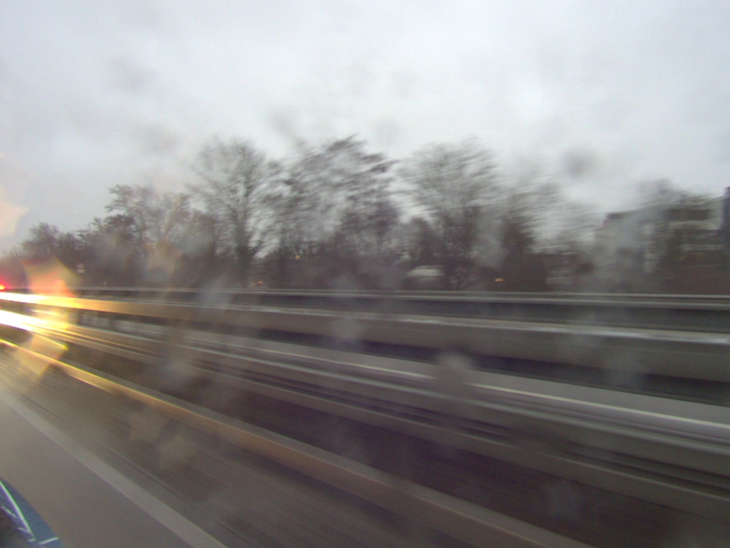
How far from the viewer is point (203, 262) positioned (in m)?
39.3

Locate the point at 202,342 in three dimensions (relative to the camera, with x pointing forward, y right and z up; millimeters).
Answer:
(10092, -3541, -1441)

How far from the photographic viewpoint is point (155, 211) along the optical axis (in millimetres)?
44979

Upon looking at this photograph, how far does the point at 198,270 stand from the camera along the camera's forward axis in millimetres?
39452

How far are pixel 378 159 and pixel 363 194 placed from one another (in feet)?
88.6

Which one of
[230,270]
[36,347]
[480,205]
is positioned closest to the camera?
[36,347]

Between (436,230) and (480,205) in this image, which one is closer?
(480,205)

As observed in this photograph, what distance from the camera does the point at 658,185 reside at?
109ft

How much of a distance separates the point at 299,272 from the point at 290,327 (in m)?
20.3

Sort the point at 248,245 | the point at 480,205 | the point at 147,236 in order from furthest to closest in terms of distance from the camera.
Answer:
the point at 147,236 > the point at 248,245 > the point at 480,205

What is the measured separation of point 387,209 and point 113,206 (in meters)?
39.3

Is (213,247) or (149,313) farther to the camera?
(213,247)

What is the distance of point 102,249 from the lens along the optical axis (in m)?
54.0

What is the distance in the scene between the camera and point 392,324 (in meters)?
4.84

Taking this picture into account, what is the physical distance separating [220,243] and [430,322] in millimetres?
35616

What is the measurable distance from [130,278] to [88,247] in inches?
329

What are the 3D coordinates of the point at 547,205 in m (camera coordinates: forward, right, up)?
(21.56, 8.66, 3.12)

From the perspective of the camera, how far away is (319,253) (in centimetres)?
3700

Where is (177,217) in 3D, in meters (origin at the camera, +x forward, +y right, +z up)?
(53.51, -21.63, 6.37)

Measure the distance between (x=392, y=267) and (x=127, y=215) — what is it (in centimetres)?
4125

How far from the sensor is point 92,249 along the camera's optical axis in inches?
2237

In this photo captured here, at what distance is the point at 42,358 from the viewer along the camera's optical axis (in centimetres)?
852

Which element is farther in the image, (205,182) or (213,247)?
(213,247)
